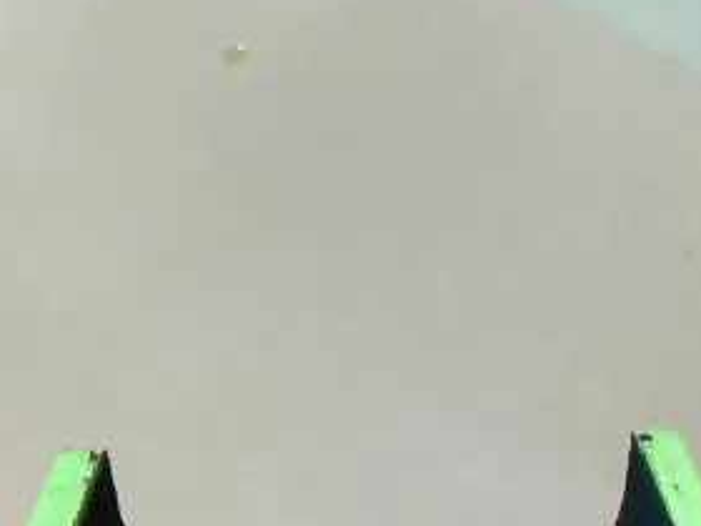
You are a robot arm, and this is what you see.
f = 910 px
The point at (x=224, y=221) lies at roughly 46.0 cm from the camera.
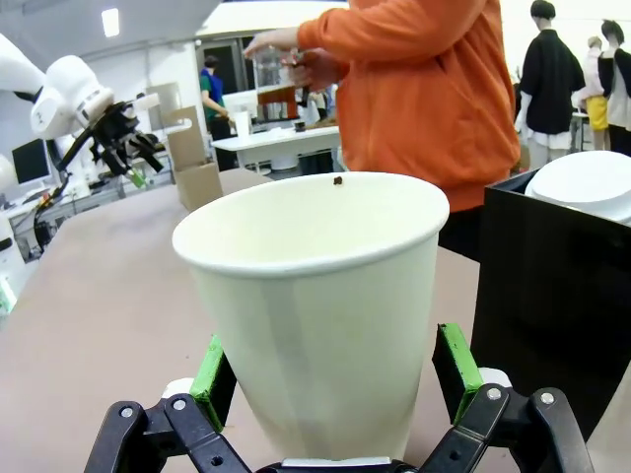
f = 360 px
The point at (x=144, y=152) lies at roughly 69.2 cm from the camera.
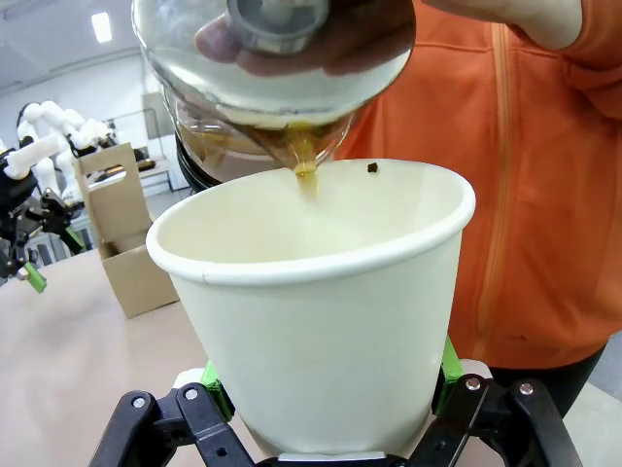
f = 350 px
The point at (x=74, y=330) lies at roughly 41.9 cm from the camera.
